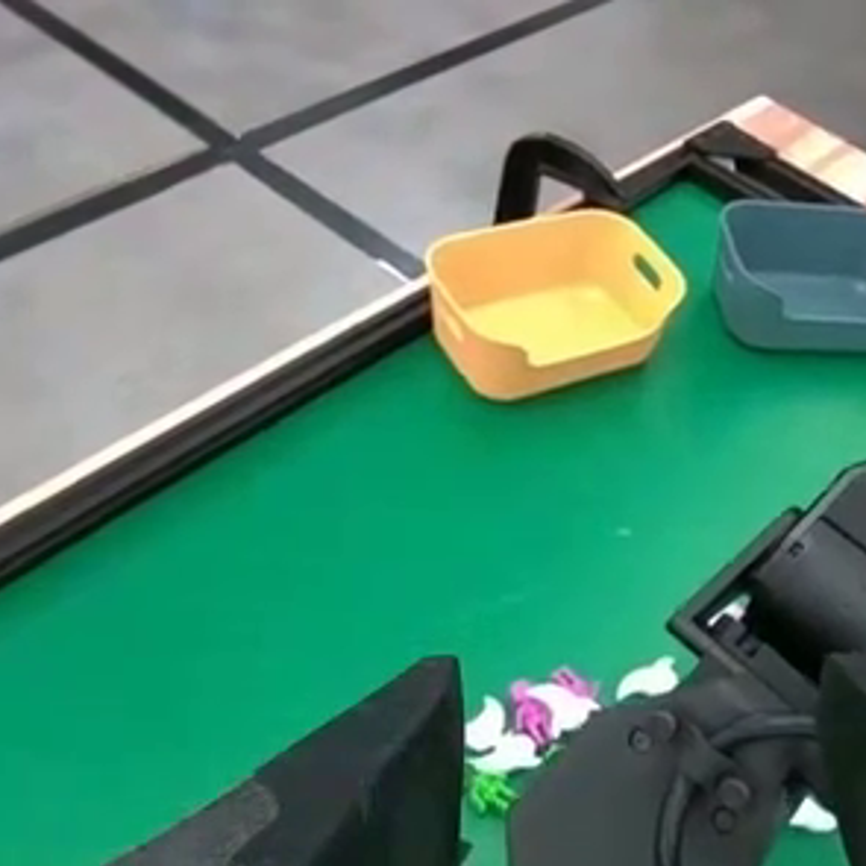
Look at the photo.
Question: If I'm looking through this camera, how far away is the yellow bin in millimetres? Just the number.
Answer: 675

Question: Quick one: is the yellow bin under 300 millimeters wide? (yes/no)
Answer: Yes.

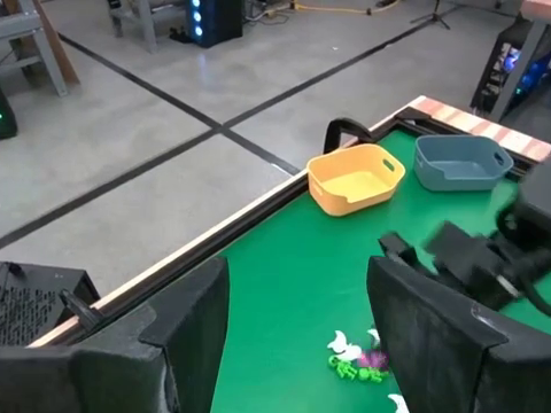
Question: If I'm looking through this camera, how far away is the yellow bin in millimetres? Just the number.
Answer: 711

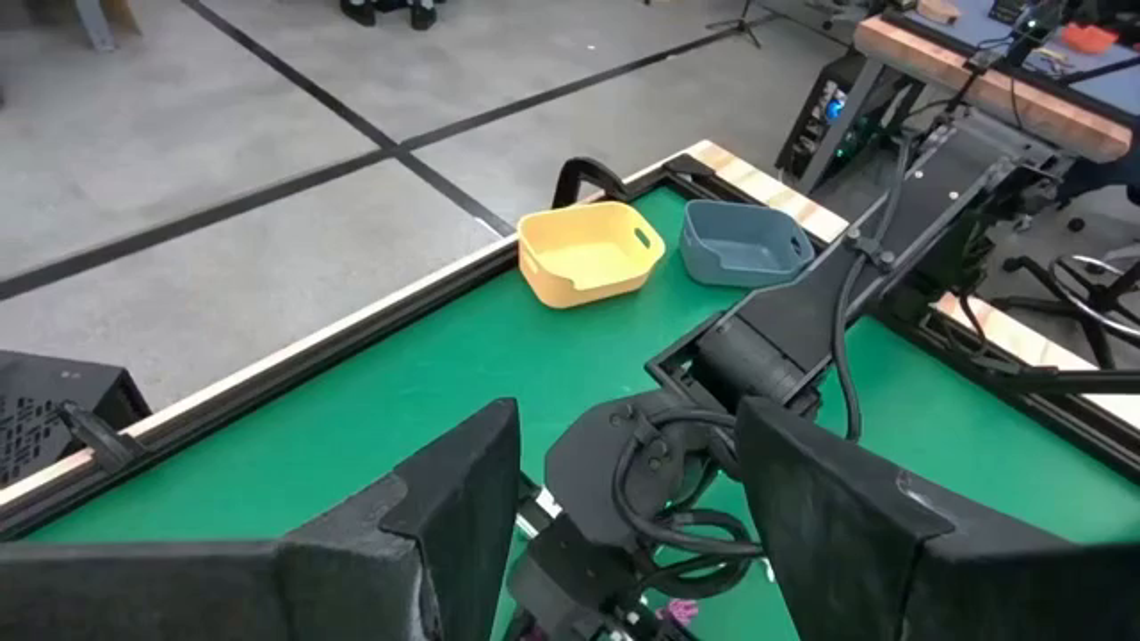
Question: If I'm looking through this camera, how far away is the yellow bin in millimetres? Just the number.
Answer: 710

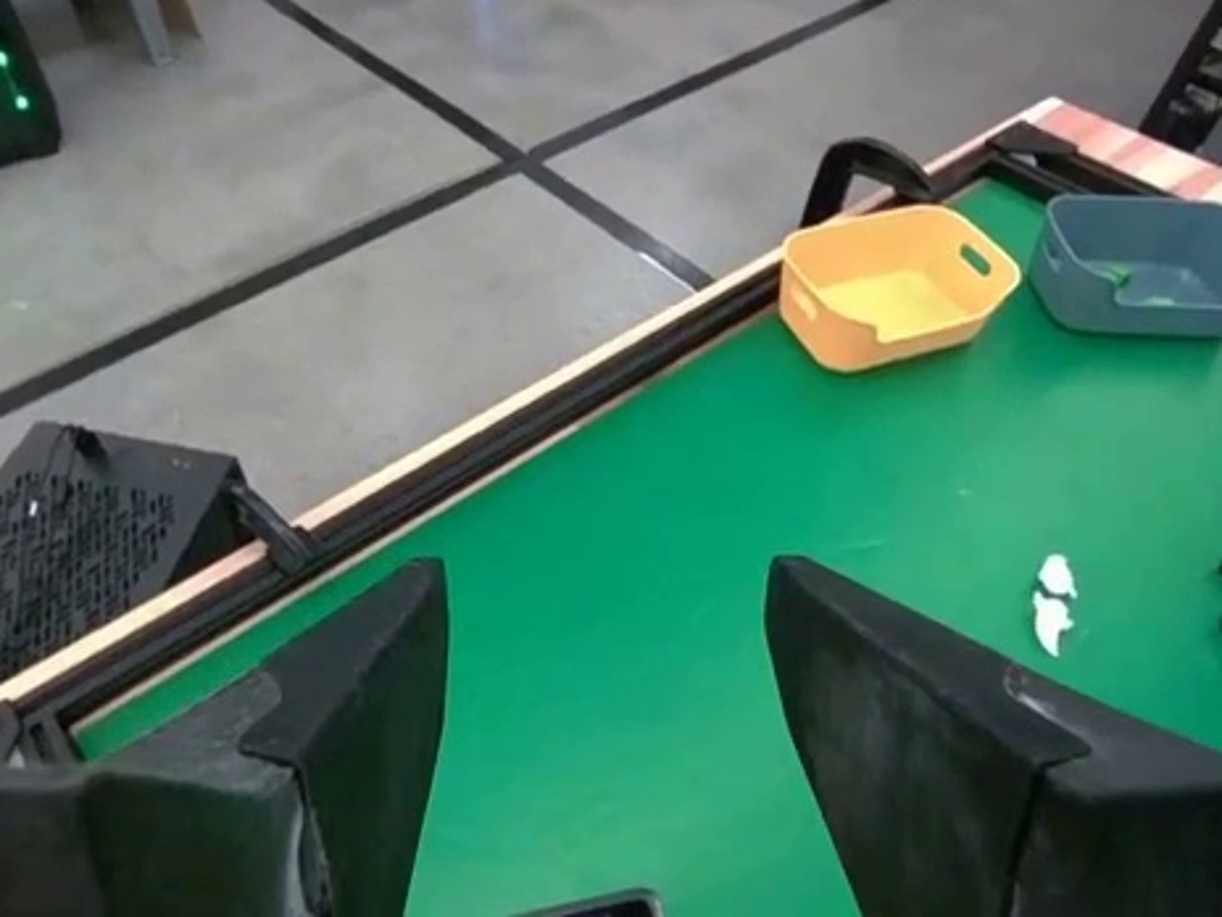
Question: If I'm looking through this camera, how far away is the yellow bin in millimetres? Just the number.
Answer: 682

